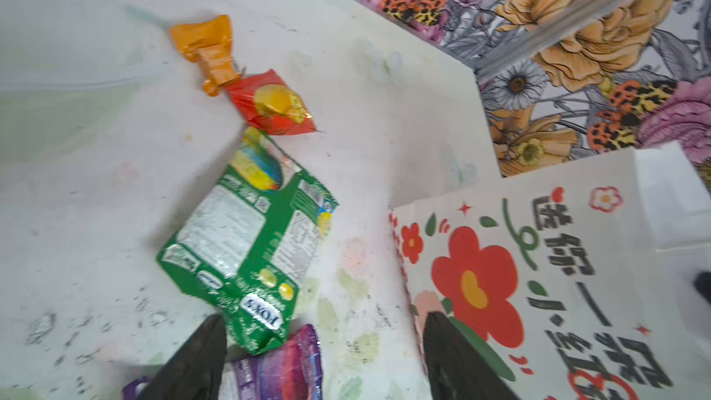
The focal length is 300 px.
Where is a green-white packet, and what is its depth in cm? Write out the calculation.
Position in the image: (239, 254)
Opposite edges: (216, 305), (309, 173)
Span in pixels = sqrt((309 - 216)^2 + (305 - 173)^2) = 161 px
True span ≈ 15.4 cm
Depth = focal length * true span / span in pixels = 300 * 15.4 / 161 = 28.7 cm
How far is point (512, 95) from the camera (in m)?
0.764
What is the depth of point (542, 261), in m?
0.239
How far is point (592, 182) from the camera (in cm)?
21.6
